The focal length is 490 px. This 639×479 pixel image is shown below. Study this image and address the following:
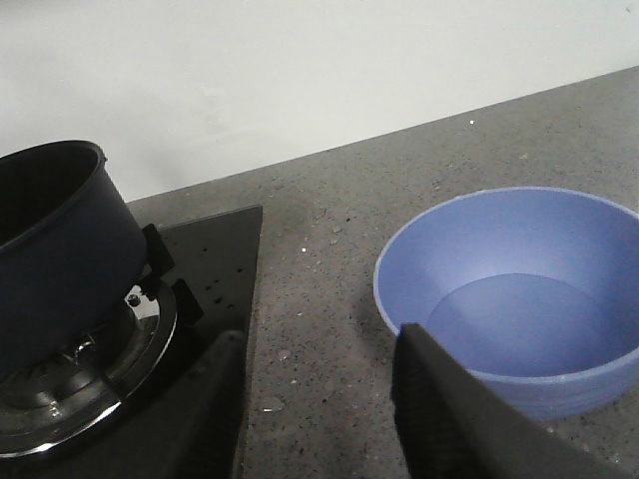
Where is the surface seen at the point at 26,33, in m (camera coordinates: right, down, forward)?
(-0.311, -0.205, 0.515)

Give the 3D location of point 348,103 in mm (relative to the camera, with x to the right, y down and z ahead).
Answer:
(31, -153, 595)

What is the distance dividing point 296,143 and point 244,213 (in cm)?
13.7

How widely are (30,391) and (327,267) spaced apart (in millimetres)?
235

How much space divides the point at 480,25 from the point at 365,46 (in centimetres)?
13.3

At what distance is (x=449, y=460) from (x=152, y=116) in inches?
22.48

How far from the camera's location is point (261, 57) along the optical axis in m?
0.553

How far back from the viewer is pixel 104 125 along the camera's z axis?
576 mm

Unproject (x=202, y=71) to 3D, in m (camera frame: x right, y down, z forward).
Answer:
(-0.137, -0.178, 0.553)

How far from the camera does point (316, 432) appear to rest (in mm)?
296

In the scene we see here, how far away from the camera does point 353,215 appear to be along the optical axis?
48.0cm

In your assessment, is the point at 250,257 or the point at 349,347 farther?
the point at 250,257

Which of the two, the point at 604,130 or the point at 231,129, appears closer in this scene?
the point at 604,130

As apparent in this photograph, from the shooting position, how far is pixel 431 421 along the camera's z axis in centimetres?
8.5

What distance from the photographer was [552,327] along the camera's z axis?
0.297 m

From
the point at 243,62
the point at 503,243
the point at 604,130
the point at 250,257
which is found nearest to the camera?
the point at 503,243

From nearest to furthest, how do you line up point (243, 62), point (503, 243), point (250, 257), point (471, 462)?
1. point (471, 462)
2. point (503, 243)
3. point (250, 257)
4. point (243, 62)

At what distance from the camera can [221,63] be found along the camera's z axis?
55.1 centimetres

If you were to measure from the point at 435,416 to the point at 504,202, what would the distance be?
0.266 meters

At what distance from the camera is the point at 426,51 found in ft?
1.876

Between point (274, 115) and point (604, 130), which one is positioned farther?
point (274, 115)

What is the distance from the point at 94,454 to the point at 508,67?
624 mm

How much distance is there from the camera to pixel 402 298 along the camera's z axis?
311 millimetres
